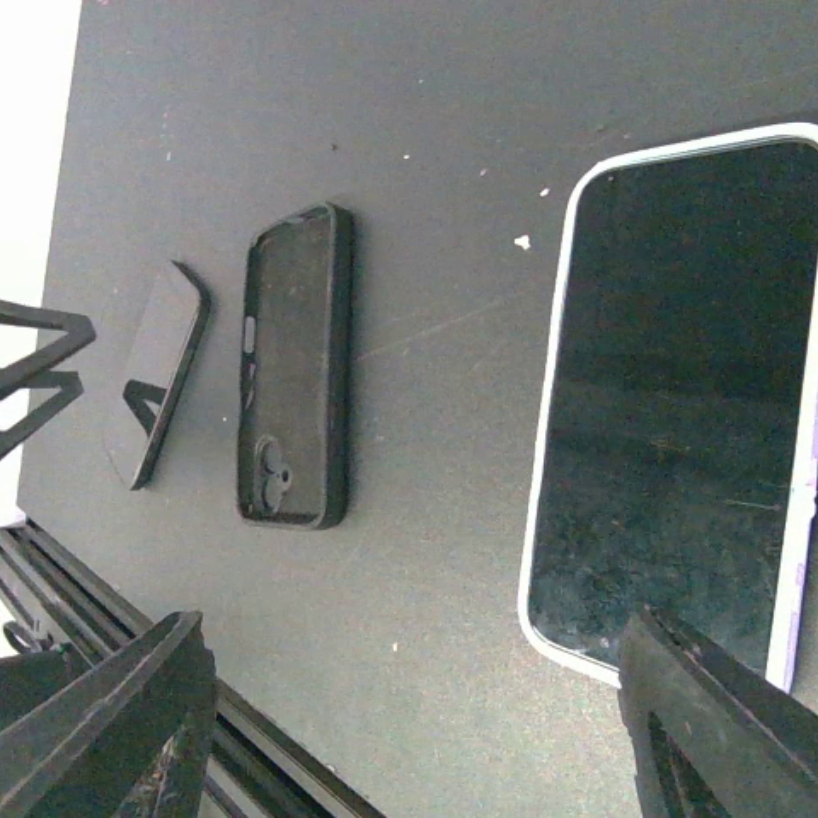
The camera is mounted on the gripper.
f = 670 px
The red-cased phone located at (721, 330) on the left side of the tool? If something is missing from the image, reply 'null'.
null
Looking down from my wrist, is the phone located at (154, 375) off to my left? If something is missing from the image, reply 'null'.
yes
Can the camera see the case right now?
yes
